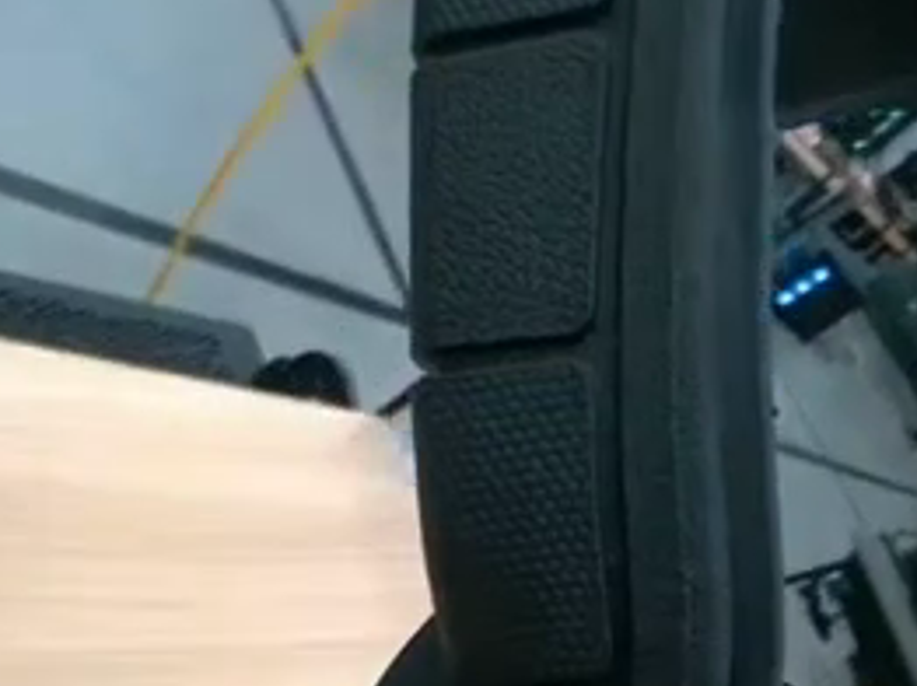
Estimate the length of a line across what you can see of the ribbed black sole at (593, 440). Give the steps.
Actual size ≈ 2.5 cm
Endpoints: (419, 438), (769, 444)
Apparent size = √((769 - 419)² + (444 - 438)²) = 350 px
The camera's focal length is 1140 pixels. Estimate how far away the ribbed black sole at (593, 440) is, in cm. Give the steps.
Depth = focal length · actual size / apparent size = 1140 · 2.5 / 350 = 8.1 cm
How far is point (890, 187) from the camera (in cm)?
505.1
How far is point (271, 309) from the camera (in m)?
2.534
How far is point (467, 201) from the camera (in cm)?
7.9
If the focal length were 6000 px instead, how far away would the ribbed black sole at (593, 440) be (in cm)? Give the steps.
Depth = focal length · actual size / apparent size = 6000 · 2.5 / 350 = 42.9 cm
